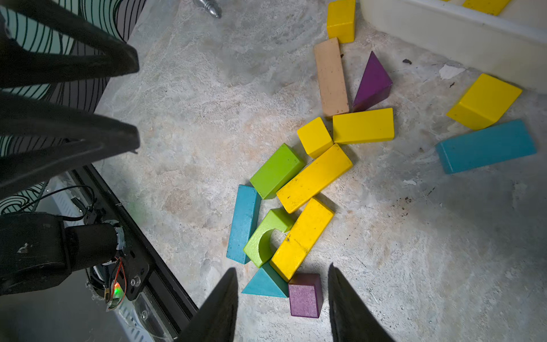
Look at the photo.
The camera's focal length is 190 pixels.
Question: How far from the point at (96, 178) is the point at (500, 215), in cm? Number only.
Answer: 62.0

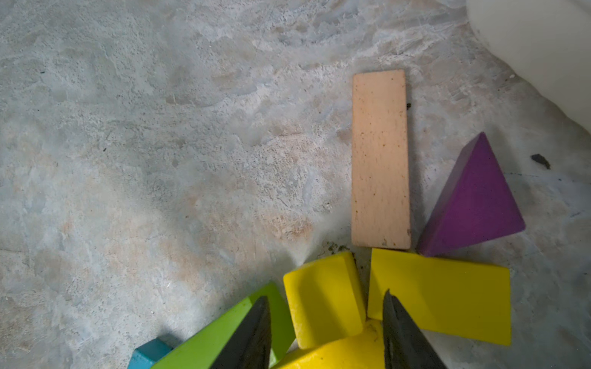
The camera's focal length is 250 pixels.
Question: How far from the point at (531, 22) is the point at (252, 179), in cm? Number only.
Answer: 15.6

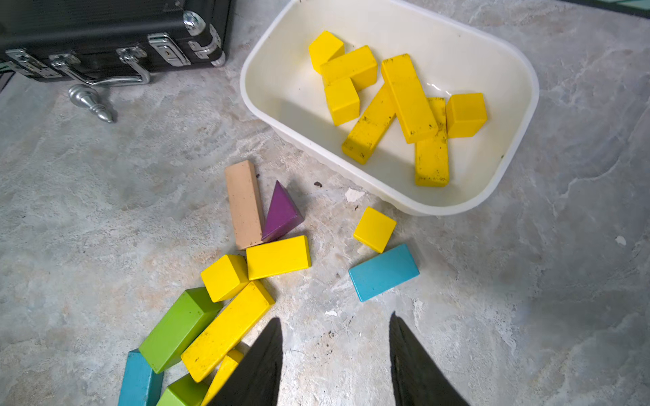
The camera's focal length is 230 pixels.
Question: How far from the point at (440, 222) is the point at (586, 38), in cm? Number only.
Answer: 27.3

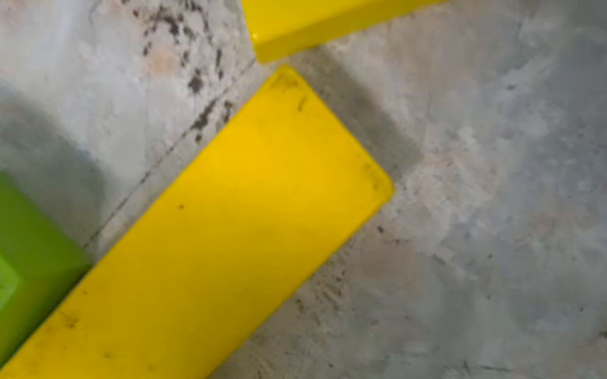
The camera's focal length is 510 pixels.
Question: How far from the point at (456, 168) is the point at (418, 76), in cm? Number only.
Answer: 1.9

